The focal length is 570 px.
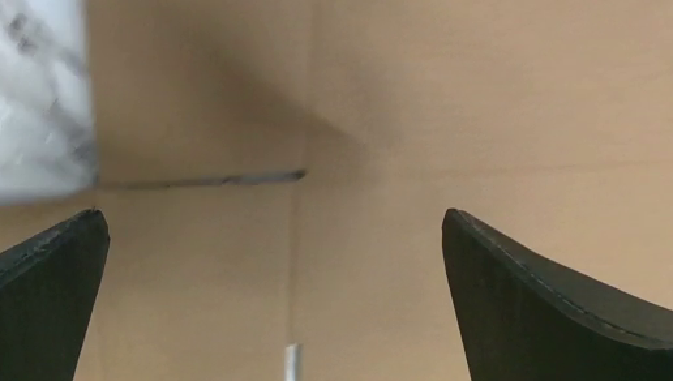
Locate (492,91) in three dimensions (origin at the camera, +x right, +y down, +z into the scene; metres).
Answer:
(0.049, -0.031, 0.180)

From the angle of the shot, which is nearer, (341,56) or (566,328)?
(566,328)

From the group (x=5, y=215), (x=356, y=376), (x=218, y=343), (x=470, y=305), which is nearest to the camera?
(x=470, y=305)

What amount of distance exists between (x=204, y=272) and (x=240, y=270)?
0.011 m

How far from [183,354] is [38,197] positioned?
0.226 ft

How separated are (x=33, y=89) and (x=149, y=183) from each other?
4.0 centimetres

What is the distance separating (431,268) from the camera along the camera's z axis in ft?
0.654

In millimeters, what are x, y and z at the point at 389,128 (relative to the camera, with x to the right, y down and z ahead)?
(16, -19, 175)

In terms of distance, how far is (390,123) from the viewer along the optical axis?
0.174 m

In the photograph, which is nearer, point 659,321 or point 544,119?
point 659,321

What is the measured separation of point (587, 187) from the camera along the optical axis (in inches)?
8.08

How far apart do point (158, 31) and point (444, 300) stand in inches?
5.22

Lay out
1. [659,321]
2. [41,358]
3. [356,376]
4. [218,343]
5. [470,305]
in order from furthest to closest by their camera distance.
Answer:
[356,376]
[218,343]
[470,305]
[41,358]
[659,321]

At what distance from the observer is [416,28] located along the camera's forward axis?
0.541 feet

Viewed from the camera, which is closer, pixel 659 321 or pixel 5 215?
pixel 659 321

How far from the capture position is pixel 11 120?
0.470 feet

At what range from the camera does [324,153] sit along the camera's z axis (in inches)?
6.76

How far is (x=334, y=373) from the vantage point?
0.673ft

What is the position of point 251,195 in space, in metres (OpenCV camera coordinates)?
(-0.026, 0.001, 0.170)

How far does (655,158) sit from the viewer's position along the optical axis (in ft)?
0.685

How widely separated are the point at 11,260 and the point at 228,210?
7.3cm

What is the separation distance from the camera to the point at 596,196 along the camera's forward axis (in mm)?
208

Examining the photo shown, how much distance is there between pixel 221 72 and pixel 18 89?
0.053m
